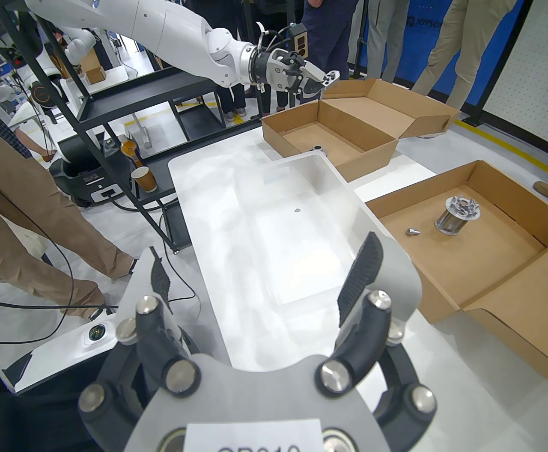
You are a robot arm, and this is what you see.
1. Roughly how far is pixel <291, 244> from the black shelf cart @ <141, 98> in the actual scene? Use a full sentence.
The vector from pixel <291, 244> to the black shelf cart @ <141, 98> has a length of 71.3 cm.
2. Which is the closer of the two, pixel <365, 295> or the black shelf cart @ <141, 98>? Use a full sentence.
Between pixel <365, 295> and the black shelf cart @ <141, 98>, the lens is nearest to pixel <365, 295>.
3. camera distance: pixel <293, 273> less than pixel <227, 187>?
yes
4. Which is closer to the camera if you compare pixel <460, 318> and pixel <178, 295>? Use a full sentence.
Looking at pixel <460, 318> and pixel <178, 295>, the camera sits closer to pixel <460, 318>.
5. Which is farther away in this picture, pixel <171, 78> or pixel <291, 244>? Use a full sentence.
In terms of distance to the camera, between pixel <171, 78> and pixel <291, 244> the larger belongs to pixel <171, 78>.
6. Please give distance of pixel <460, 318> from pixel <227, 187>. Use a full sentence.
The segment joining pixel <460, 318> and pixel <227, 187> has a length of 52.9 cm.
